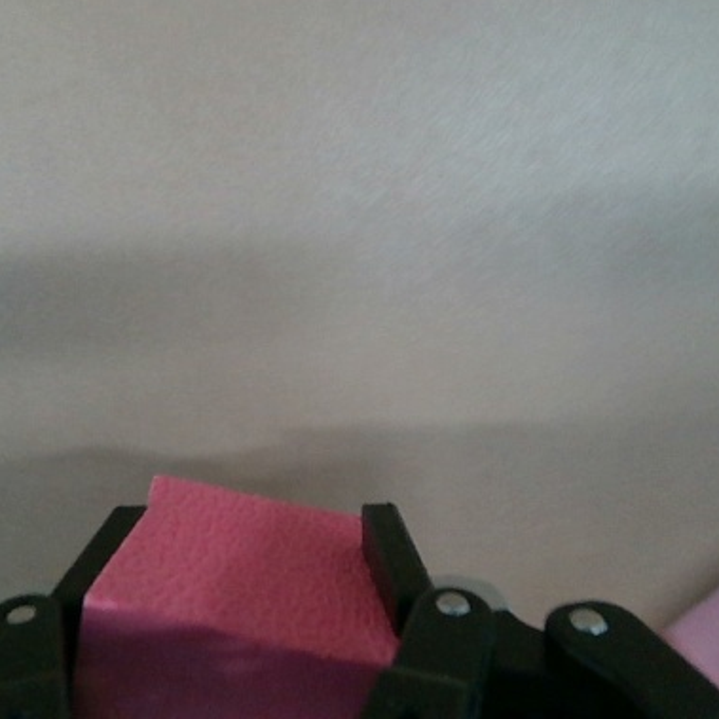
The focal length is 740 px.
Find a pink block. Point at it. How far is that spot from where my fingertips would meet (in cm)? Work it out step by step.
Where the fingertips would meet: pixel (256, 534), depth ≈ 16.4 cm
Pink block: pixel (234, 606), depth ≈ 12.1 cm
Forward = object depth - fingertip depth = 12.1 - 16.4 = -4.3 cm
Right of the fingertips ≈ -0.1 cm
Down from the fingertips ≈ -0.4 cm
Straight-line distance = sqrt(forward^2 + right^2 + down^2) = sqrt((-4.3)^2 + (-0.1)^2 + (-0.4)^2) = 4.3 cm
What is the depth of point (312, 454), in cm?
22.0
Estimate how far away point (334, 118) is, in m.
0.21
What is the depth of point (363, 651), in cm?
11.6
